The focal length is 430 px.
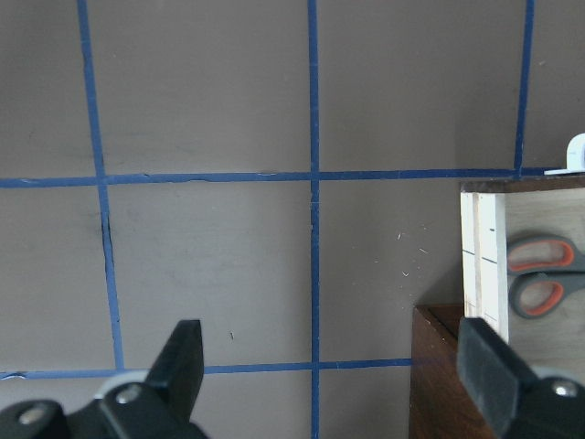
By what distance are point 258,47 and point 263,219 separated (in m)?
0.188

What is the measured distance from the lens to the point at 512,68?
0.479 meters

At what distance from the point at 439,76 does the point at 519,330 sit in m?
0.279

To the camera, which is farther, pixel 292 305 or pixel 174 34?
pixel 292 305

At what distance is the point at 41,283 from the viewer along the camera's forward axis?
49.2cm

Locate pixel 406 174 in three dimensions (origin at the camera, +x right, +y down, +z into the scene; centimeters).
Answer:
(12.3, -5.1, 49.4)

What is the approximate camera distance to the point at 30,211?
475mm

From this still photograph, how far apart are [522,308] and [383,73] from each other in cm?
27.9

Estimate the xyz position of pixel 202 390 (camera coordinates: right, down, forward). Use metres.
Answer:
(-0.121, 0.214, 0.529)

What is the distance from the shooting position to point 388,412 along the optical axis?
551 mm

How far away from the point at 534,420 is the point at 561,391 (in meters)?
0.011

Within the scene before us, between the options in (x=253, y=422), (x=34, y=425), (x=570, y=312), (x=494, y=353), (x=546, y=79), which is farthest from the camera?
(x=253, y=422)

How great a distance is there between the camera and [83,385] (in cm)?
51.9

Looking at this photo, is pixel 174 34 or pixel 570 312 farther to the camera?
pixel 174 34

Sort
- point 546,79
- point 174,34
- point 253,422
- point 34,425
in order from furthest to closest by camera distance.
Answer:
point 253,422 > point 546,79 > point 174,34 > point 34,425

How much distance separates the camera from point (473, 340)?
0.125 m

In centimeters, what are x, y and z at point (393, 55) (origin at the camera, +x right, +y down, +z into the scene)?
(10.3, -17.9, 46.9)

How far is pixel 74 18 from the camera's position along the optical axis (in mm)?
442

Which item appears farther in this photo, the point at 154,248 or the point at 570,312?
the point at 154,248

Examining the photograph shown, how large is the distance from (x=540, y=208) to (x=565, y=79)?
194 mm

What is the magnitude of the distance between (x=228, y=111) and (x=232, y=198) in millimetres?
97

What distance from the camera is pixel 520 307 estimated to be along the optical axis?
0.388 meters

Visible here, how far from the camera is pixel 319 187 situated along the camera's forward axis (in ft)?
1.611
